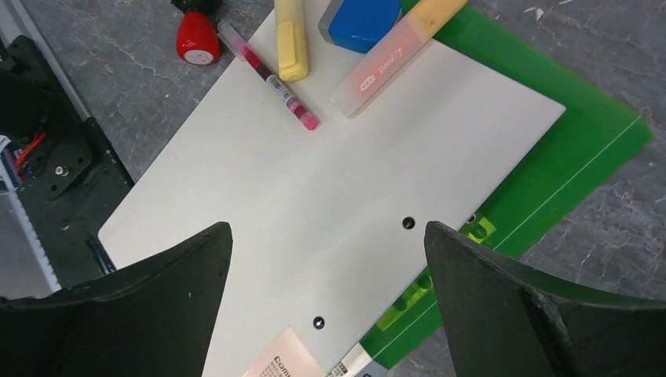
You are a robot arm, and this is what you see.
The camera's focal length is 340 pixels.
Q: Where would you grab the green book, its right or left side, to pull it in toward the middle of the image?
A: left
Q: For 'the gripper does not have the green book on its ___ side' to be accurate in the camera view, which word goes in the blank, left or right?
A: left
